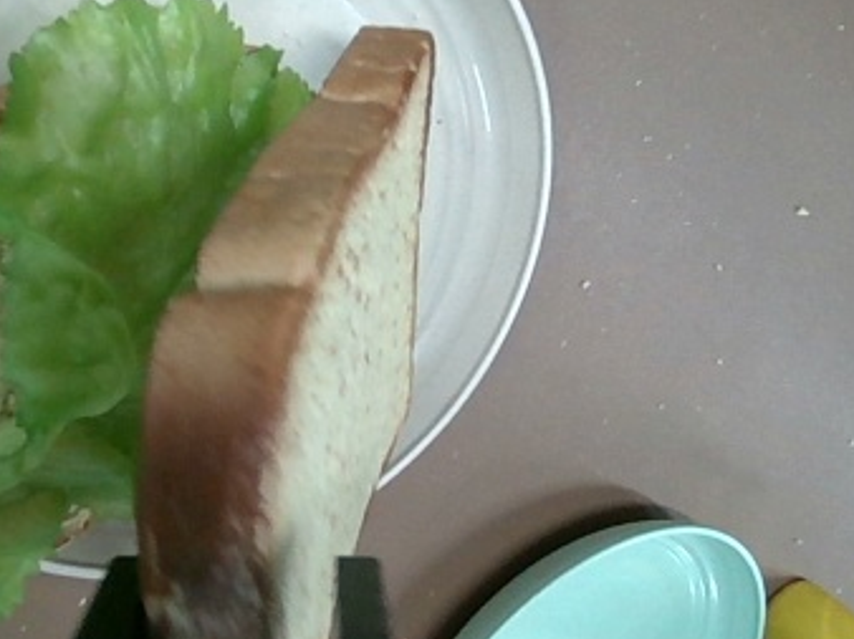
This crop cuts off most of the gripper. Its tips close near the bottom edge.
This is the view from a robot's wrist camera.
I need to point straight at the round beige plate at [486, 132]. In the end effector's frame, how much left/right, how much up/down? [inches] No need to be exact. right 3, up 3
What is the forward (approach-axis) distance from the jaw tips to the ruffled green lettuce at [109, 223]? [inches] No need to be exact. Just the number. 1
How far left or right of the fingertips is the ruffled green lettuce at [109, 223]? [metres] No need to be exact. left 0.03
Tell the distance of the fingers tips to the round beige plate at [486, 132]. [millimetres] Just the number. 171
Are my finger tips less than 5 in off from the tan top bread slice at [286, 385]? yes
